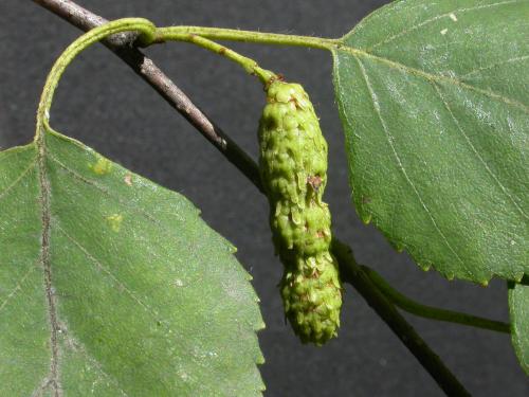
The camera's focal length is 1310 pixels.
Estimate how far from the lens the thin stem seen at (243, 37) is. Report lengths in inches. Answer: 5.1 inches
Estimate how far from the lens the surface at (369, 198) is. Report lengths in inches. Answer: 5.2 inches
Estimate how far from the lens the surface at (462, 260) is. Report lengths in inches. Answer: 5.1 inches
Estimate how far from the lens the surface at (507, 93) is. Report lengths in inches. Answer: 5.2 inches
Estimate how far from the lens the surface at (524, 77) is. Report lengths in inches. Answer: 5.2 inches
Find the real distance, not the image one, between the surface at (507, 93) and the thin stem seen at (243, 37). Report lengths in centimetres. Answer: 2.7 centimetres
